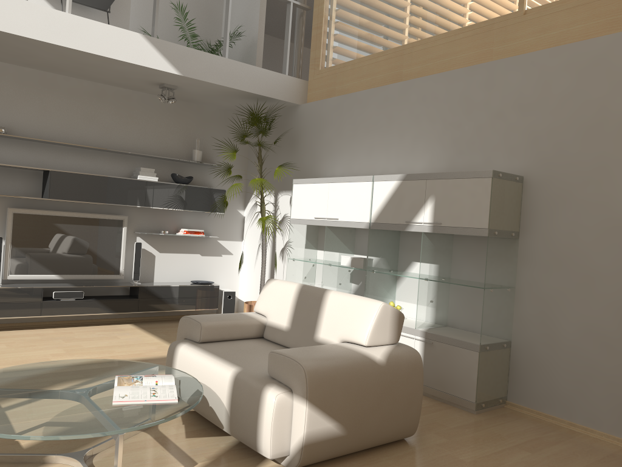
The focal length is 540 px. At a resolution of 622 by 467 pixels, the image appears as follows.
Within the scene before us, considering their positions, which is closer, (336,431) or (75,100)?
(336,431)

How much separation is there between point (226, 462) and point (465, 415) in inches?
73.2

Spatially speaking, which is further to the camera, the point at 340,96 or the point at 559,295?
the point at 340,96

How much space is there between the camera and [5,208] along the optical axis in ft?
18.1

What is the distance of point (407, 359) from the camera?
10.4ft

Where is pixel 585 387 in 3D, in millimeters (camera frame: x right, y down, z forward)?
(1867, 1046, 3658)

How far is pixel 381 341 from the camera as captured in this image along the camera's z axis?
321 centimetres

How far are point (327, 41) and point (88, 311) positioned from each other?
402 cm

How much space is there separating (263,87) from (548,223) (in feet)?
11.5

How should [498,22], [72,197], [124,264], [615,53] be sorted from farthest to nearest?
[124,264], [72,197], [498,22], [615,53]

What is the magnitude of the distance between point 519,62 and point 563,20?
0.41 m

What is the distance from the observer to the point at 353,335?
3203 mm

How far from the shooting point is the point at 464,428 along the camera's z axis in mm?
3571

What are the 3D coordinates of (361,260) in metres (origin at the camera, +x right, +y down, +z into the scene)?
(0.46, 0.25, 4.96)

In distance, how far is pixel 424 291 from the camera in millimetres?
4368

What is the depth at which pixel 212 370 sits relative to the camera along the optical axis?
317 cm

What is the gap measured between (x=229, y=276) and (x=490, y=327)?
159 inches

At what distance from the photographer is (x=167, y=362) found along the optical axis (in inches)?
145

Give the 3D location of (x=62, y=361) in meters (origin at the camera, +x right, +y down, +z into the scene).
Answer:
(-1.45, 0.75, 3.16)

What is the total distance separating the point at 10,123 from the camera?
5512 millimetres

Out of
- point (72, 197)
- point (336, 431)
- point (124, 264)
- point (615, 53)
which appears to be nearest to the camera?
point (336, 431)

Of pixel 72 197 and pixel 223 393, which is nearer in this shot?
pixel 223 393

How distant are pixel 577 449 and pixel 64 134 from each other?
218 inches
